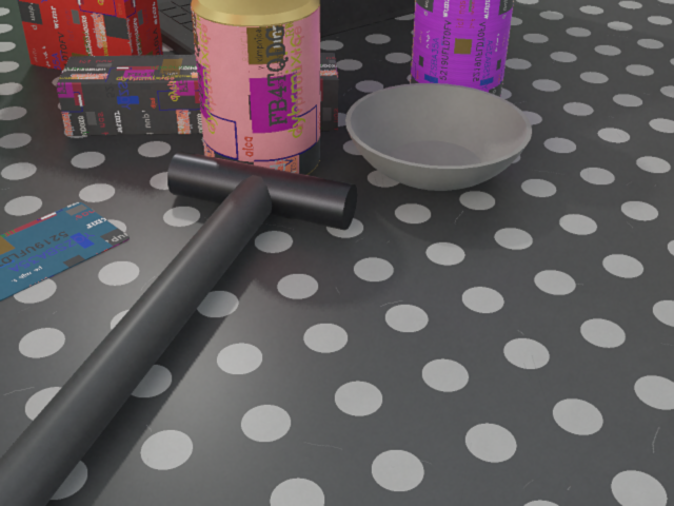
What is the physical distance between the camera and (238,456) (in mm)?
350

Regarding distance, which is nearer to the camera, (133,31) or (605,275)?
(605,275)

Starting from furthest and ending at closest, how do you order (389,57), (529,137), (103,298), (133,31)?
(389,57) → (133,31) → (529,137) → (103,298)

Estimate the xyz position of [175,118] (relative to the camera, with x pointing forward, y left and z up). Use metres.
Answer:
(0.571, 0.110, 0.091)

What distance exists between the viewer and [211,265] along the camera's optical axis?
0.424 m

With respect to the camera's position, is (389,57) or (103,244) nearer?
(103,244)

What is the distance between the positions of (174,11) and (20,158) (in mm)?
247

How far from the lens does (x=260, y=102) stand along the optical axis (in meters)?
0.483

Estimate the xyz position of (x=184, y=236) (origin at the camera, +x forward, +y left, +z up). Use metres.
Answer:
(0.479, 0.087, 0.009)

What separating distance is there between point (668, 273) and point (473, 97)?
0.593 feet

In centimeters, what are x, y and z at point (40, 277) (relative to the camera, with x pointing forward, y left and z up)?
(44.5, 15.7, -1.3)

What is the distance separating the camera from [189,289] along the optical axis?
0.406 m

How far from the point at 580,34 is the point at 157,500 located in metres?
0.571

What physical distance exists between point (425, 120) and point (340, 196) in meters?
0.130

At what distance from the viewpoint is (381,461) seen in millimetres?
349

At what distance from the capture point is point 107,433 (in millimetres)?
359

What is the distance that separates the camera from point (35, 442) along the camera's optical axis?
32.2 centimetres

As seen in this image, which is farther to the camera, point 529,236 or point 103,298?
point 529,236

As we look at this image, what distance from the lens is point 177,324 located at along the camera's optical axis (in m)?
0.395

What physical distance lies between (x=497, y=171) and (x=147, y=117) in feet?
0.781

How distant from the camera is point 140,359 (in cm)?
36.9

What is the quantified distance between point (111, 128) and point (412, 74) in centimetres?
21.3

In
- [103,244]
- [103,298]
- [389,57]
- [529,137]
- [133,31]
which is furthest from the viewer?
[389,57]
